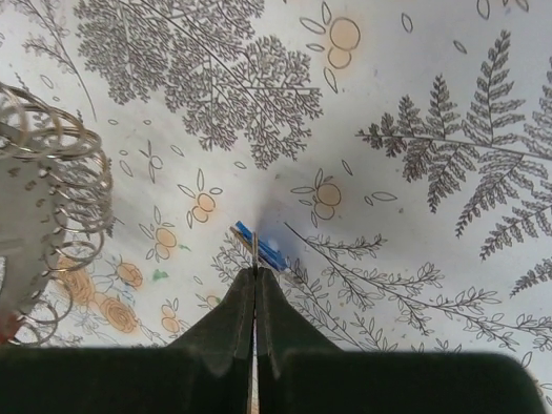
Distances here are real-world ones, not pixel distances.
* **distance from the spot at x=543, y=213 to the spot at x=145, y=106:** 17 centimetres.
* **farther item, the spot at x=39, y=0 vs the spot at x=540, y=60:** The spot at x=39, y=0.
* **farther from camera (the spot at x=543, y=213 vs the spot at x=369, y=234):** The spot at x=369, y=234.
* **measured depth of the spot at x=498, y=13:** 13 centimetres.
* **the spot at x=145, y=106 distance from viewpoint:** 19 centimetres.
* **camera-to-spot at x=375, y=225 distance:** 17 centimetres.
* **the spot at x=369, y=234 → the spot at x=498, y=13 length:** 9 centimetres.
